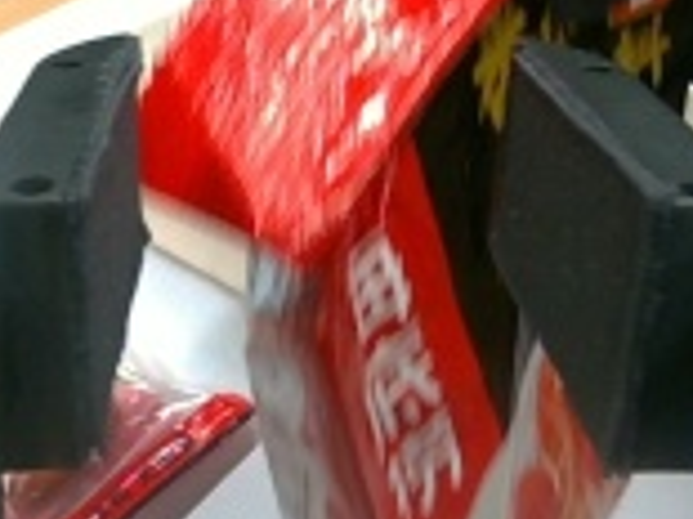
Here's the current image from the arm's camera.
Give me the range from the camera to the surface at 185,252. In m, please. About 0.406m.
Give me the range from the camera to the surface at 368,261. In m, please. About 0.138m.
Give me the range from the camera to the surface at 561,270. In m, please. About 0.100m.
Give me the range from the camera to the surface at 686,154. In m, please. About 0.089m.
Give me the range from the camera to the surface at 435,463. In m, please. About 0.163m.
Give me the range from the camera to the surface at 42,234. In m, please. About 0.078m.
